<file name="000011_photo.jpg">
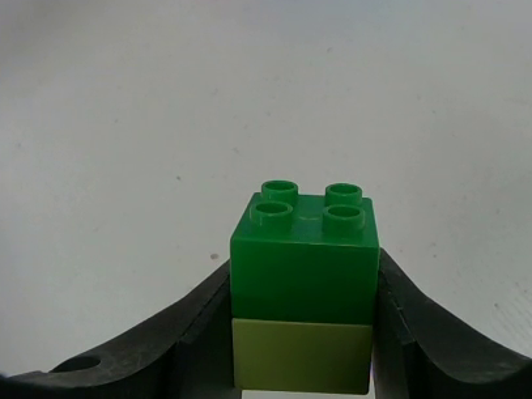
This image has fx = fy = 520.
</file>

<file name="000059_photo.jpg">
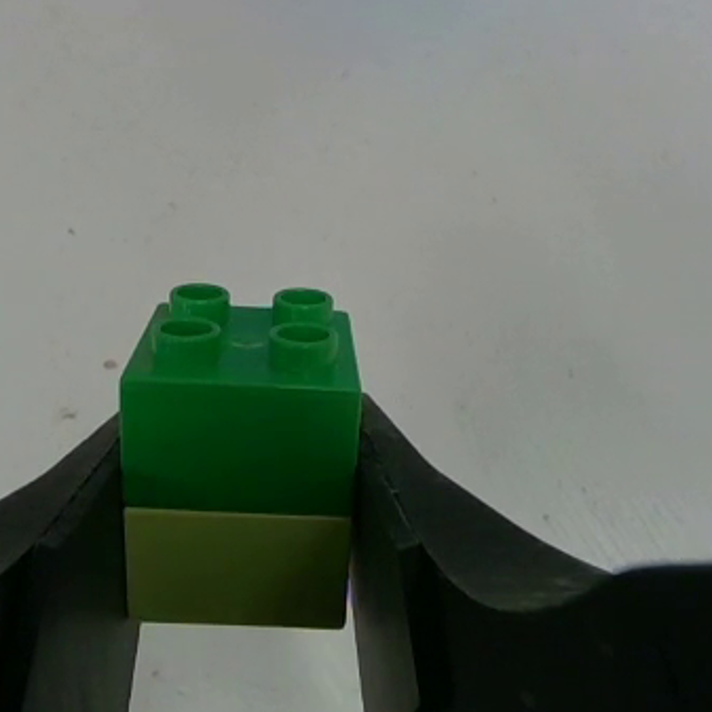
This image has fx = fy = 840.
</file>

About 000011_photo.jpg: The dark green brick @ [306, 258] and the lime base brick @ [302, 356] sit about 1 inch from each other.
